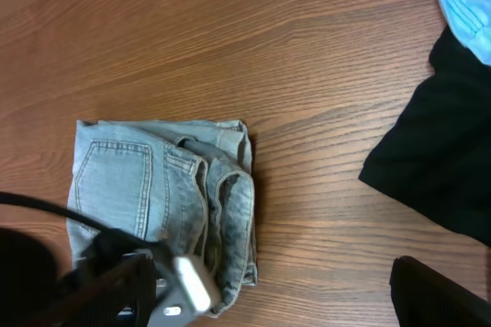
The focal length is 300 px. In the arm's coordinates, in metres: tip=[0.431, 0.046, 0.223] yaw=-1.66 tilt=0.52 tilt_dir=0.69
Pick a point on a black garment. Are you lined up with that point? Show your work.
Black garment: pixel (437, 163)
Going straight down, the gripper lands at: (357, 182)
Gap right in the image: about 0.071 m
Gap up in the image: about 0.024 m
Image right, in the arm's axes = (cos(yaw), sin(yaw)) = (cos(-1.66), sin(-1.66)) = (-0.089, -0.996)
Image up, in the arm's axes = (-sin(yaw), cos(yaw)) = (0.996, -0.089)
Move = gap right * image right + gap up * image up = 0.071 * (-0.089, -0.996) + 0.024 * (0.996, -0.089) = (0.018, -0.073) m
Goal = tip + move = (0.431, 0.046) + (0.018, -0.073) = (0.449, -0.027) m
Length of the move = sqrt(0.018^2 + (-0.073)^2) = 0.075 m
Lined up (within 0.02 m)? 0.075 >= 0.02, so no
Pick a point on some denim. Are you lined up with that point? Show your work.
Denim: pixel (161, 182)
Going straight down, the gripper lands at: (357, 182)
Gap right in the image: about -0.210 m
Gap up in the image: about -0.004 m
Image right, in the arm's axes = (cos(yaw), sin(yaw)) = (cos(-1.66), sin(-1.66)) = (-0.089, -0.996)
Image up, in the arm's axes = (-sin(yaw), cos(yaw)) = (0.996, -0.089)
Move = gap right * image right + gap up * image up = -0.210 * (-0.089, -0.996) + (-0.004) * (0.996, -0.089) = (0.015, 0.210) m
Goal = tip + move = (0.431, 0.046) + (0.015, 0.210) = (0.446, 0.256) m
Length of the move = sqrt(0.015^2 + 0.210^2) = 0.211 m
Lined up (within 0.02 m)? 0.211 >= 0.02, so no
